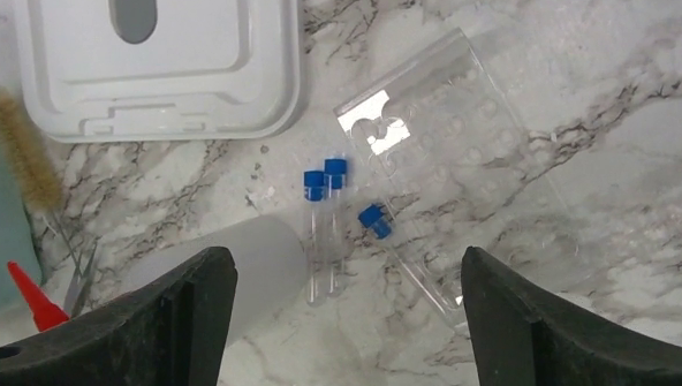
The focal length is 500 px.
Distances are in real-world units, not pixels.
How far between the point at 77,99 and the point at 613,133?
336 mm

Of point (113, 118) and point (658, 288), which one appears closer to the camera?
point (658, 288)

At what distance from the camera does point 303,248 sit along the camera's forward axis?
0.316m

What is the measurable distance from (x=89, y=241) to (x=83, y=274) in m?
0.027

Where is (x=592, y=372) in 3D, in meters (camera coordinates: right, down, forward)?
(0.032, 0.023, 0.062)

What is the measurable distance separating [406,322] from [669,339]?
140 mm

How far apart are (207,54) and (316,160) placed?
91 mm

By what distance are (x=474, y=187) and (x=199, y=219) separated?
0.599 ft

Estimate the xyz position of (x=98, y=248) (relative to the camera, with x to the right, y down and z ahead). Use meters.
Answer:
(-0.179, 0.041, 0.377)

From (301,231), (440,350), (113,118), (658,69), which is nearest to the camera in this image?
(658,69)

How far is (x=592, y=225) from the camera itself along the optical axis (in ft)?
0.829

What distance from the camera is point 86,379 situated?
0.073m

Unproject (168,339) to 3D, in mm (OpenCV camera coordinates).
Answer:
(-35, 29, 102)

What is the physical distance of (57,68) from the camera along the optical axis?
0.348 m

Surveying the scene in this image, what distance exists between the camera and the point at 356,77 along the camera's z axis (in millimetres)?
287

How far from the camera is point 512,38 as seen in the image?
0.255 m

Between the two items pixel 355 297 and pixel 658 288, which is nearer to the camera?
pixel 658 288

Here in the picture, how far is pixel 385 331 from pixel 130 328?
23.2 centimetres

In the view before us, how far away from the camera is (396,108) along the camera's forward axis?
28.1cm

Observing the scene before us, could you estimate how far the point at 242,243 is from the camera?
0.921 feet

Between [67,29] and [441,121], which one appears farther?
[67,29]

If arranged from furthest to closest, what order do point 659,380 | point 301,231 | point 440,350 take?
point 301,231 > point 440,350 > point 659,380

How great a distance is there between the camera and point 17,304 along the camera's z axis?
0.417 metres
